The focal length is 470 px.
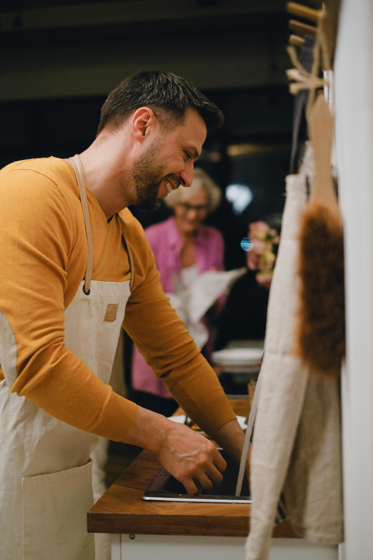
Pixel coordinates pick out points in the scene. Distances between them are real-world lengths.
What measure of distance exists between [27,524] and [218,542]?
442mm

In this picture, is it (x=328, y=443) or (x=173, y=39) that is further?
(x=173, y=39)

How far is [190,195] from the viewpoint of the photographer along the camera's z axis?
2.93 metres

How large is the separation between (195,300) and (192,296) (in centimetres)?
5

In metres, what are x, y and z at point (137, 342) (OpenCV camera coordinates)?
(-0.15, 0.19, 1.41)

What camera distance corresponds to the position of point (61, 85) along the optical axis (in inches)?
169

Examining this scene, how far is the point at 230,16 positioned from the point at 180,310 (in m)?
2.49

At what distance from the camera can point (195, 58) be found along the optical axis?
409 cm

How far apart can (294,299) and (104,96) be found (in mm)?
4108

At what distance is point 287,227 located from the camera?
58 centimetres

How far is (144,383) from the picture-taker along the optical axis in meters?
2.64

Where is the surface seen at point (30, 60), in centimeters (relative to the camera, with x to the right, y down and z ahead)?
(-143, -201, 429)

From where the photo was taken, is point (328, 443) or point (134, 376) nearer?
point (328, 443)

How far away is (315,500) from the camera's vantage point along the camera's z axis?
23.0 inches

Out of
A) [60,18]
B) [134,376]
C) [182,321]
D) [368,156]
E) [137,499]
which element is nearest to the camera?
[368,156]

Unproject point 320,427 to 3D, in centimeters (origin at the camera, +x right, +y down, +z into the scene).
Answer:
(17, 18, 59)

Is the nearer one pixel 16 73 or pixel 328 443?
pixel 328 443

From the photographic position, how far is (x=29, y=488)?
1020 millimetres

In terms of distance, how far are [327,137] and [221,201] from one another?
11.9ft

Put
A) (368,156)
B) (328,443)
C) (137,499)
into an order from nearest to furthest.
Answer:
1. (368,156)
2. (328,443)
3. (137,499)

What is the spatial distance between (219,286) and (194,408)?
1462 mm

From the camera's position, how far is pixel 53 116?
4344mm

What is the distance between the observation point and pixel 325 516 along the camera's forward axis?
0.59 meters
